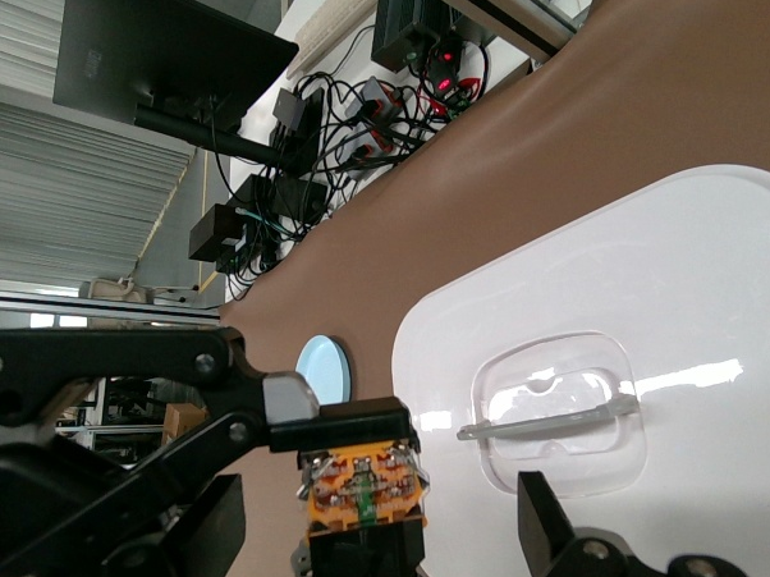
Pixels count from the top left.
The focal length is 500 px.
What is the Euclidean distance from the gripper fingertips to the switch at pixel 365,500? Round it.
Something like 4 centimeters.

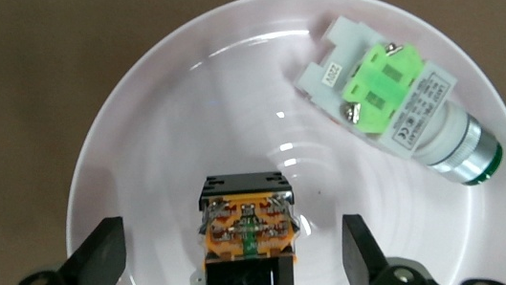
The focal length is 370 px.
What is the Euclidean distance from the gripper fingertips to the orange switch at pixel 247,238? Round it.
Something like 3 centimeters.

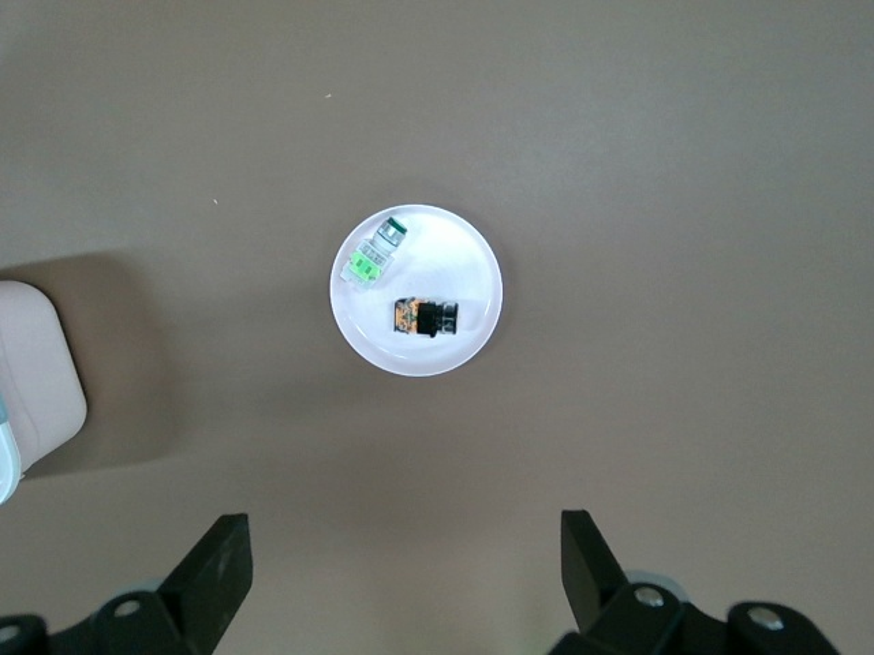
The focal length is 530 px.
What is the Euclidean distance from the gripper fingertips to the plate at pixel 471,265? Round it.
Something like 42 centimeters.

